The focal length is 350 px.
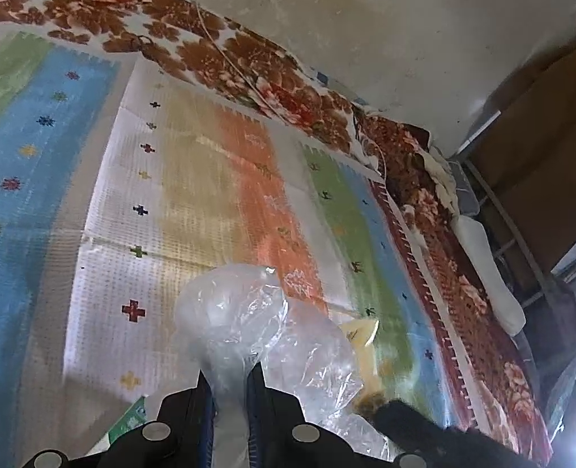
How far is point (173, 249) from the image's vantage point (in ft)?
1.067

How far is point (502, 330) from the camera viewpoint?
2.664 ft

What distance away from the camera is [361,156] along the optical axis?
907mm

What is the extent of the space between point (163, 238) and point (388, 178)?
2.489 ft

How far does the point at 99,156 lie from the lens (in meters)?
0.342

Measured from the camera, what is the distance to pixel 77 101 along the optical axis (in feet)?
1.255

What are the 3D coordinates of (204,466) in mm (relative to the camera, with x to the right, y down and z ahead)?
(-17, 50, 61)

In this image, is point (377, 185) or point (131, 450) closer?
point (131, 450)

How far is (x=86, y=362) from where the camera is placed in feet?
0.679

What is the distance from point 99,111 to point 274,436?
456mm

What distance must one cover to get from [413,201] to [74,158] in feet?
2.839

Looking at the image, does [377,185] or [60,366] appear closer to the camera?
[60,366]

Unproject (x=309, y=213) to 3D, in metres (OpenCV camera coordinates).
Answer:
(0.035, -0.032, 0.555)

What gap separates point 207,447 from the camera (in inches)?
2.68

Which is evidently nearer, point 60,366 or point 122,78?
point 60,366

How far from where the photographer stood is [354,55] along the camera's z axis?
967 millimetres

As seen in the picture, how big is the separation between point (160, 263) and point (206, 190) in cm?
13.8
